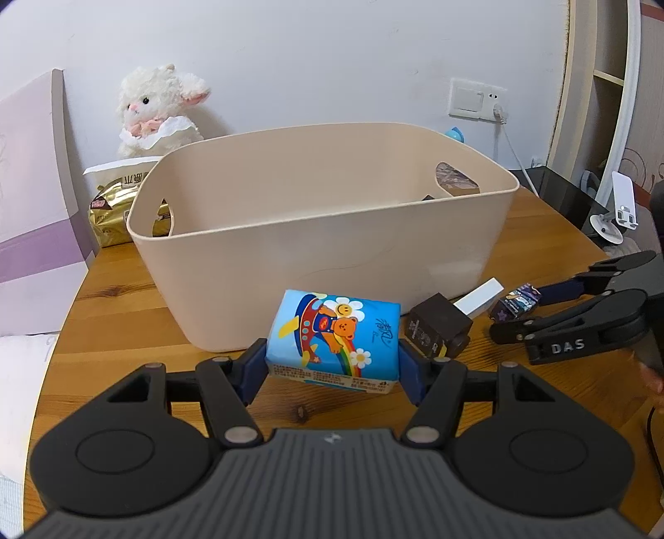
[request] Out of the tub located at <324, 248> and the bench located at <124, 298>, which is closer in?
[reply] The tub, I think.
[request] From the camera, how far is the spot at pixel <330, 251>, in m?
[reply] Maybe 0.176 m.
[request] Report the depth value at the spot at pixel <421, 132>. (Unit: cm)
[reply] Depth: 33.3 cm.
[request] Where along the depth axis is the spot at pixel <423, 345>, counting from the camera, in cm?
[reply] That's 23.0 cm.
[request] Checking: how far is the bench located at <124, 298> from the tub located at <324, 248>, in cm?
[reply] About 24.3 cm apart.
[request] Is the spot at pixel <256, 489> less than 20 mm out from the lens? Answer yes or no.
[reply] No.
